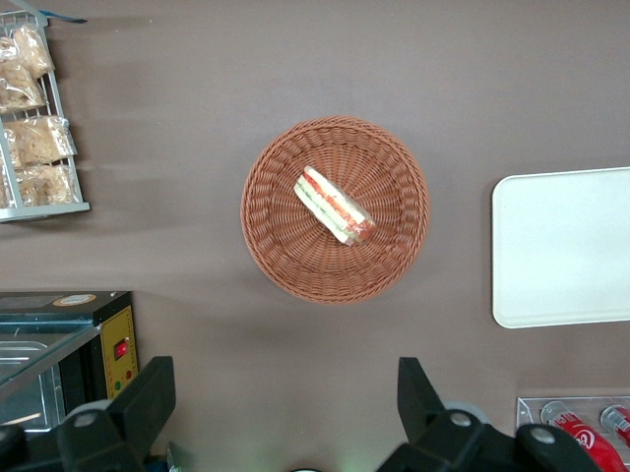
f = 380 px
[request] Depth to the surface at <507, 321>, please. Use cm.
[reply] Maybe 67.1cm.
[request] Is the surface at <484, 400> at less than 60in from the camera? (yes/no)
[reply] Yes.
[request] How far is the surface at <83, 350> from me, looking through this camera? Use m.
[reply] Roughly 0.554m from the viewpoint.
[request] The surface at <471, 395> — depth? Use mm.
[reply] Estimated at 697mm.
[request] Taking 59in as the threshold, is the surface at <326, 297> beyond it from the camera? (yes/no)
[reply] No.
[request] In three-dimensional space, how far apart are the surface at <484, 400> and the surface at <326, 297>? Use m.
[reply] About 0.364m, straight-line.
